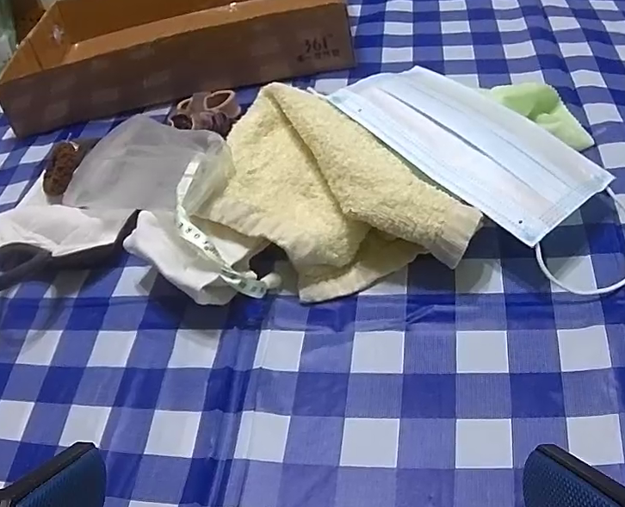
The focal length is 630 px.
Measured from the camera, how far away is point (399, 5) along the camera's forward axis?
0.645 meters

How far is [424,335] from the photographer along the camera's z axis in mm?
346

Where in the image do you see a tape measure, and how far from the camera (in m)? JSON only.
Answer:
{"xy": [222, 260], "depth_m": 0.358}

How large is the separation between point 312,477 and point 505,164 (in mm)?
212

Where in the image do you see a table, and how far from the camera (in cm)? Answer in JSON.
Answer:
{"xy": [402, 404], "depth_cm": 31.7}

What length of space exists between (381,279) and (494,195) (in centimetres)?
8.2

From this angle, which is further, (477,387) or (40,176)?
(40,176)

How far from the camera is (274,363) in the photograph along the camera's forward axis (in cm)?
34.8

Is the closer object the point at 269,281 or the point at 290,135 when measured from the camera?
the point at 269,281

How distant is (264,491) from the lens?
295mm

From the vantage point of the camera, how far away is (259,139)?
420 mm

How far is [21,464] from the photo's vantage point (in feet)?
1.070

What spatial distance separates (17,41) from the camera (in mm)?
1384

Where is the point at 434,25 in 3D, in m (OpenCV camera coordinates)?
(0.119, -0.226, 0.602)

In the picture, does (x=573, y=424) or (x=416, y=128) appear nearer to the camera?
(x=573, y=424)

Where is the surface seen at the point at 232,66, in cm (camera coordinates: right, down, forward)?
(-7.1, -16.5, 55.0)

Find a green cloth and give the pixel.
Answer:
(539, 113)

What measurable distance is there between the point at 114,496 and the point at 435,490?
16.2cm

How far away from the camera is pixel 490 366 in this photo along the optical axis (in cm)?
32.4

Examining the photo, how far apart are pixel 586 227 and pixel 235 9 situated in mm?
491

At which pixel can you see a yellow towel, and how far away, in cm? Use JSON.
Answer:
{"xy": [341, 190], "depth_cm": 36.6}

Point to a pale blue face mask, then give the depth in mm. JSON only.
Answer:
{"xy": [472, 155], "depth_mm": 380}
